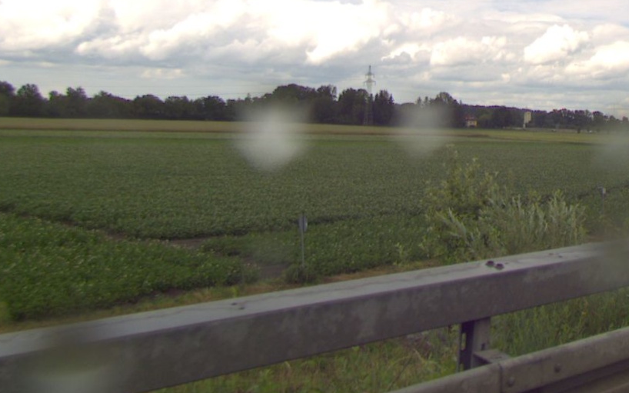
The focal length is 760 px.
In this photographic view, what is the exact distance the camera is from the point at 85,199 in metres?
52.9

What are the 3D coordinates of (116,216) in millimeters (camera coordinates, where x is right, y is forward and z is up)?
(-10843, 46295, -935)

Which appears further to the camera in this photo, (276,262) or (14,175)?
(14,175)

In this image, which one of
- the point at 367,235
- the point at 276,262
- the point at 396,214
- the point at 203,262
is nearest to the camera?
the point at 203,262

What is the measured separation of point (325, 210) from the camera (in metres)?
47.0

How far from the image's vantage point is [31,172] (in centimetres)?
7286

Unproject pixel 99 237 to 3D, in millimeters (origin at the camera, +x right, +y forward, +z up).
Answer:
(-9586, 37912, -1667)

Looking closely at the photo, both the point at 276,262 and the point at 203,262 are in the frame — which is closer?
the point at 203,262

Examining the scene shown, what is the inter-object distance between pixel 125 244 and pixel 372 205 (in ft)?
63.6

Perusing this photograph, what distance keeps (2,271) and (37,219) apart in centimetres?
1425

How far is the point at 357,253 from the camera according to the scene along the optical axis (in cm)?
3216

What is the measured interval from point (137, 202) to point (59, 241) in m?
14.3

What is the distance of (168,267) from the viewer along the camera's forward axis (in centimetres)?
2979

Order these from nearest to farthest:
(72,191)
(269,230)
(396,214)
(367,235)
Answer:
(367,235), (269,230), (396,214), (72,191)

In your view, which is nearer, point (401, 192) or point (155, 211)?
point (155, 211)

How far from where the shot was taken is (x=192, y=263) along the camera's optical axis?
102 ft

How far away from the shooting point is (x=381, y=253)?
3233 cm

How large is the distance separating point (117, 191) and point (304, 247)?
29.1 m

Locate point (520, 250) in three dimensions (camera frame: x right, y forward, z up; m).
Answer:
(9.67, 35.32, -2.51)

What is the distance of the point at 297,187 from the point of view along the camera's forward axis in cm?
6186

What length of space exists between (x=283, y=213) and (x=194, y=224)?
600 centimetres

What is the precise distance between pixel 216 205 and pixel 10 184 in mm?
20626

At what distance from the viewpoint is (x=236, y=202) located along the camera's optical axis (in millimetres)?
51855
